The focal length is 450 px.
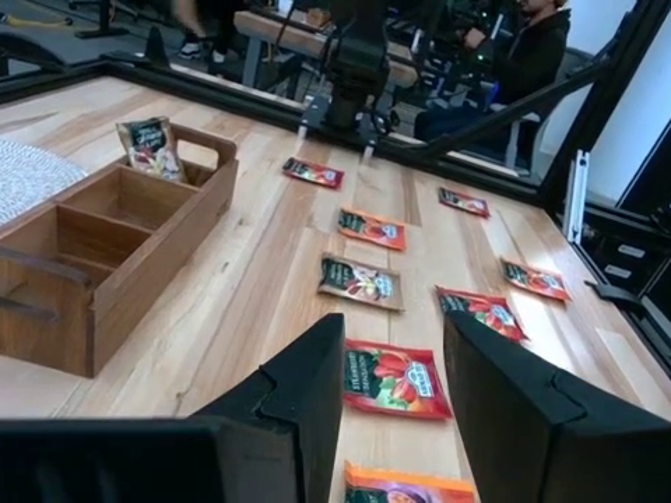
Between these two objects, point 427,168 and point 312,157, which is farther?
point 427,168

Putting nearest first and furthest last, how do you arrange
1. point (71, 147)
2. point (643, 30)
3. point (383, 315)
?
point (383, 315), point (71, 147), point (643, 30)

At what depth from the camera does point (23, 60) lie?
58.8 centimetres

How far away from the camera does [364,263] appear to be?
0.431 m

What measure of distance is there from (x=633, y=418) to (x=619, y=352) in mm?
441

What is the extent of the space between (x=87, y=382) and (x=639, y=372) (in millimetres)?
444

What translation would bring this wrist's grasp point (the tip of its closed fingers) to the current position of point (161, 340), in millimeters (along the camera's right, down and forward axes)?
(-124, 35, 178)

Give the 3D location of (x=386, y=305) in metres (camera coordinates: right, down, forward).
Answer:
(0.044, 0.046, 0.382)

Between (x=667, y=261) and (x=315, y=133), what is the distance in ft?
2.182

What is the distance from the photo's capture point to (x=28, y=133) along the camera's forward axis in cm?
47.5

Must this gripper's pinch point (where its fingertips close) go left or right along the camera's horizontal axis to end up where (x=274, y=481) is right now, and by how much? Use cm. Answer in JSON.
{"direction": "left", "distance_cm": 2.2}

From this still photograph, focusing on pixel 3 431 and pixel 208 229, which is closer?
pixel 3 431

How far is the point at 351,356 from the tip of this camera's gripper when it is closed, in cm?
21.3

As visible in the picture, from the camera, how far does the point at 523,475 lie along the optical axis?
66 mm

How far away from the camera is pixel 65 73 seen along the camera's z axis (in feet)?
2.000

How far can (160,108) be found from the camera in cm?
64.5

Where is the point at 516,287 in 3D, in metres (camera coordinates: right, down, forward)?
(0.195, 0.038, 0.479)

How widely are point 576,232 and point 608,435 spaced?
698 mm

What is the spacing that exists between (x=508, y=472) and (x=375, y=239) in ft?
1.343

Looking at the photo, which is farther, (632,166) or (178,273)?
(632,166)

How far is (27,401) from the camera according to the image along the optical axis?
23.1 cm

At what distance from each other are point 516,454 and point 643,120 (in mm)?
3422

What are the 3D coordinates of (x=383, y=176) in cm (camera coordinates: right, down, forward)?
(7.1, -10.9, 65.7)

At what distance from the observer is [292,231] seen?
1.481ft

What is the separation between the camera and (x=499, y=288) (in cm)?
46.5

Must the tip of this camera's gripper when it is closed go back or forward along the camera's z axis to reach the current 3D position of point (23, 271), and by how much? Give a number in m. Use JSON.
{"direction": "forward", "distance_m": 0.110}

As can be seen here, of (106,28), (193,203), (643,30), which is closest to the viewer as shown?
(193,203)
